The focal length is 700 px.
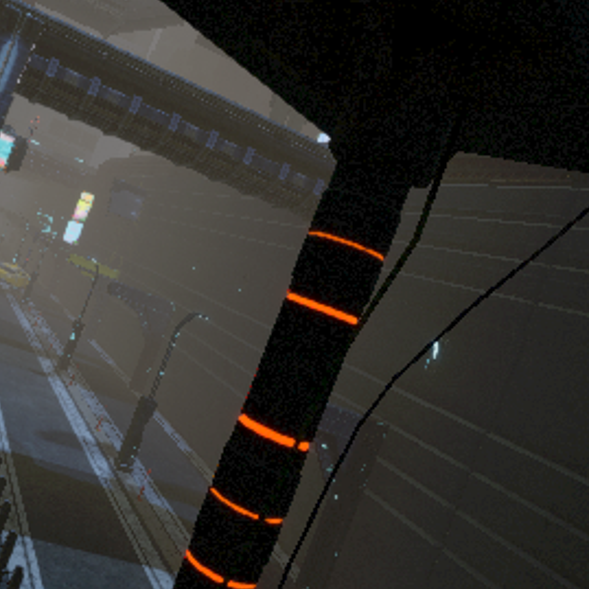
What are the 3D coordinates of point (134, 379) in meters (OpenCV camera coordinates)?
(-8.39, 4.33, 35.57)

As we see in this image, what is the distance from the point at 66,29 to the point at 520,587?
1742 centimetres

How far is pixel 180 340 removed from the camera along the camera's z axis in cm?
3384

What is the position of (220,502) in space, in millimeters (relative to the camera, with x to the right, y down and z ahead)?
(-276, 700, 2452)

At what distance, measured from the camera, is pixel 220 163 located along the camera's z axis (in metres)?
22.1

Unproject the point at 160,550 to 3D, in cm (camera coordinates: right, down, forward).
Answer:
(-352, 645, 1801)

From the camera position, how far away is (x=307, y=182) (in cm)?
2333

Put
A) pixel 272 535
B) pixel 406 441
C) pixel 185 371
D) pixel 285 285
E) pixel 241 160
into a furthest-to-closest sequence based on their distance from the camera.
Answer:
pixel 185 371, pixel 285 285, pixel 241 160, pixel 406 441, pixel 272 535

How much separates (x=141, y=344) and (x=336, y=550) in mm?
21406

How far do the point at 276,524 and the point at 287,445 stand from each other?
0.28 m

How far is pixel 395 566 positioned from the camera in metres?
18.9

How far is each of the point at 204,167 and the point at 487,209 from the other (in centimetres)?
834

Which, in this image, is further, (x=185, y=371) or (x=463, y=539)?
(x=185, y=371)

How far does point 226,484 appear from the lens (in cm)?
245

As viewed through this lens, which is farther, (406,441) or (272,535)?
(406,441)

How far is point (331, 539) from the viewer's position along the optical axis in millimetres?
20216

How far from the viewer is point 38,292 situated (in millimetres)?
58541

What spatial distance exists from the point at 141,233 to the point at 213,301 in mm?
15619

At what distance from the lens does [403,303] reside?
2180 centimetres

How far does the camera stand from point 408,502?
18.9 m

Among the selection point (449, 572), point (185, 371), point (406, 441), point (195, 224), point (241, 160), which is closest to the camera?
point (449, 572)

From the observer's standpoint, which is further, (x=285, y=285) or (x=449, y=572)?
(x=285, y=285)

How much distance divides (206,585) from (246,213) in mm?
30462
